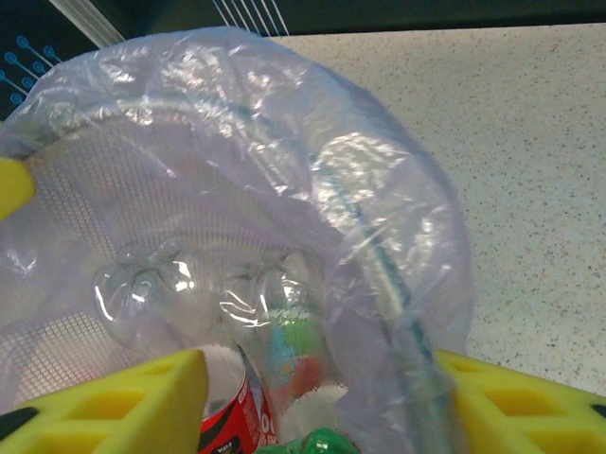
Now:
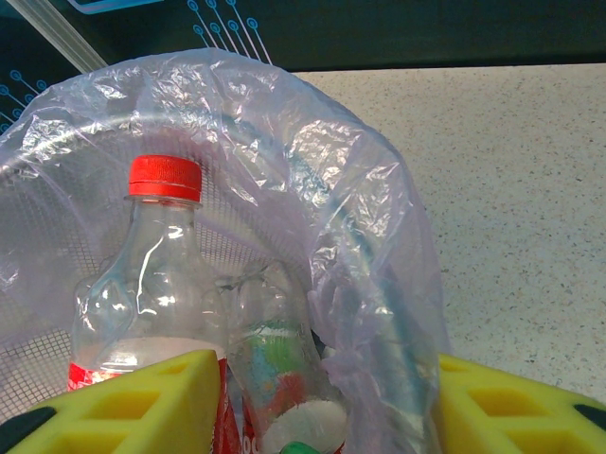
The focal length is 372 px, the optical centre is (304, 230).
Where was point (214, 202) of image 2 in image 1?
[229, 189]
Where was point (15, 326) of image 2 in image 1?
[32, 312]
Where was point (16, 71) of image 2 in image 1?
[22, 37]
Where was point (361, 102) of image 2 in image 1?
[380, 68]
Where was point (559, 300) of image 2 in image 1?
[585, 283]
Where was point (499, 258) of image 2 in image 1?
[523, 238]
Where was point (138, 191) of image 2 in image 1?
moved
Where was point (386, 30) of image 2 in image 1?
out of view
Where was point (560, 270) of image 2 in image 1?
[588, 251]
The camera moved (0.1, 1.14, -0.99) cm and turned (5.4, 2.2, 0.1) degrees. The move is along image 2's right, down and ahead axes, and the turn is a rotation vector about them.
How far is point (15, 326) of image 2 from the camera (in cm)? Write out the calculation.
In image 1: (32, 312)
Lens distortion: small
Corrected for the turn = (32, 312) rotated by (-5.4, -2.2, -0.1) degrees = (2, 353)
Parallax in y = 353 - 326 = 27 px
Pixels from centre = 353 - 230 = 123 px
Depth = (focal length · move down - pixels from centre · move ahead) / parallax = (372 · 1.14 - 123 · (-0.99)) / 27 = (424.08 - (-121.77)) / 27 = 545.85 / 27 = 20.2 cm
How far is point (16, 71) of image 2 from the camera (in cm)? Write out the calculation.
In image 1: (22, 37)
Lens distortion: small
Corrected for the turn = (22, 37) rotated by (-5.4, -2.2, -0.1) degrees = (12, 75)
Parallax in x = 12 - 16 = -4 px, too small to triangulate
Depth ≈ 67.2 cm
